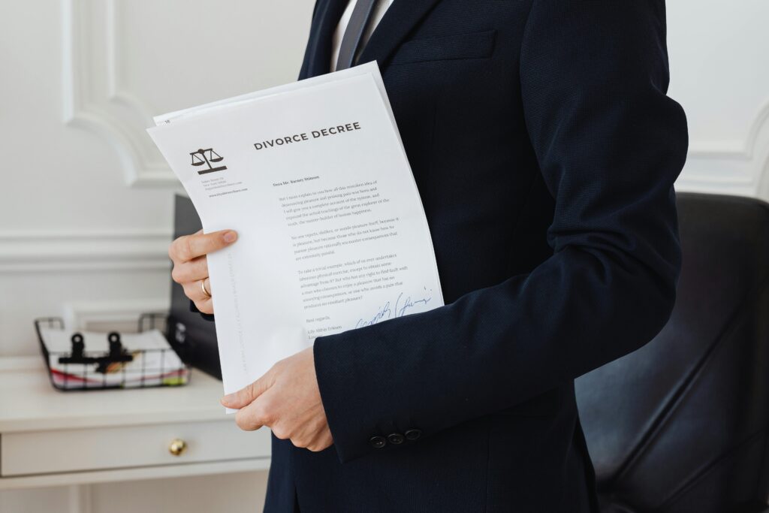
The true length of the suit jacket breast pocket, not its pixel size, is 9.8 cm.
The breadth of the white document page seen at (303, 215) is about 21.5 cm.
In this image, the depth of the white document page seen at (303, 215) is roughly 112.1 cm.
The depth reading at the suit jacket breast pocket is 109.4 cm.
